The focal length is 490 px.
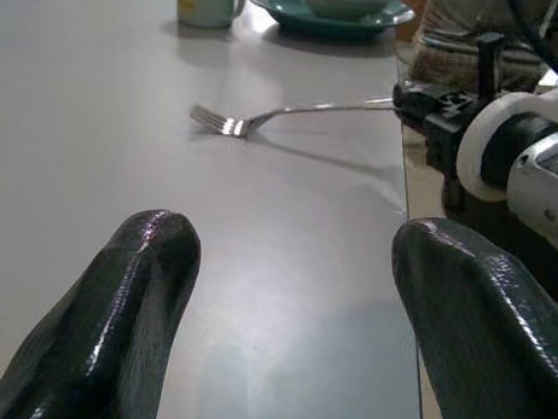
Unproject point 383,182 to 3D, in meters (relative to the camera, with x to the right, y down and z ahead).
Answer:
(0.078, -0.020, 0.371)

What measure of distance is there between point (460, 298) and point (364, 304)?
0.192 m

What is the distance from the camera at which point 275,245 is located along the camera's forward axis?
29.4cm

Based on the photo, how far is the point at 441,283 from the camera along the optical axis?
0.085 m

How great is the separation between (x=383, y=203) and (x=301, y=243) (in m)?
0.082

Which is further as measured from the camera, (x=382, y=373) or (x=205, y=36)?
(x=205, y=36)

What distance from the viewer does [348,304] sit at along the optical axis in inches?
10.36

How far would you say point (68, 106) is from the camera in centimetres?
40.0

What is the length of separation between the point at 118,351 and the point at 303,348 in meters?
0.183

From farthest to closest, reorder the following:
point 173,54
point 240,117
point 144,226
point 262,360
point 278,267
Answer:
point 173,54 > point 240,117 > point 278,267 > point 262,360 > point 144,226

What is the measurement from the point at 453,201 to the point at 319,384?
0.153m

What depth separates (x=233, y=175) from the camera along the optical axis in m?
0.351

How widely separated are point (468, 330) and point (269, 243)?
22.3 centimetres

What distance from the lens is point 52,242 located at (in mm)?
267

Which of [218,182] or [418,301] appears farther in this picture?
[218,182]

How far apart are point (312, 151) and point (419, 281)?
306 millimetres

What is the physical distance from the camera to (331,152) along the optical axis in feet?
1.304

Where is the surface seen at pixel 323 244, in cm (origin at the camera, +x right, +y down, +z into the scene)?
(2.7, 2.1, 30.2)

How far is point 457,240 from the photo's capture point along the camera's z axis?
3.43 inches

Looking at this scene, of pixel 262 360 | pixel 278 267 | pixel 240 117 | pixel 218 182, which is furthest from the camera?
pixel 240 117

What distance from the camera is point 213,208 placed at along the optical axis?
0.315 meters

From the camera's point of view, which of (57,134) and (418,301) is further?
(57,134)

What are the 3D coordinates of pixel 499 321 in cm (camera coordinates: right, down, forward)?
(2.9, 1.5, 6.8)
